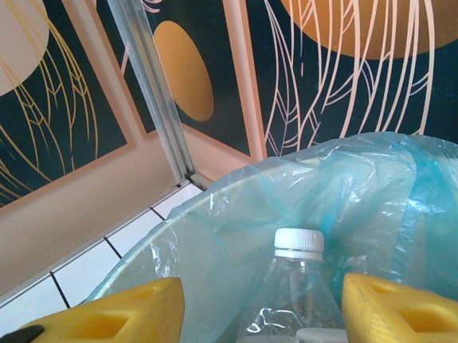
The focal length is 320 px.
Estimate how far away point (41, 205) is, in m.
0.564
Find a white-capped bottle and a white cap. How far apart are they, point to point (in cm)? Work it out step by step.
White-capped bottle: at (299, 286), depth ≈ 19.0 cm
White cap: at (298, 243), depth ≈ 19.5 cm
Difference in the image plane ≈ 2.5 cm
Depth difference = 19.5 - 19.0 = 0.5 cm
Total distance = √(difference in the image plane² + depth difference²) = √(2.5² + 0.5²) = 2.5 cm
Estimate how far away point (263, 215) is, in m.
0.192
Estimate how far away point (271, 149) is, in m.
0.473
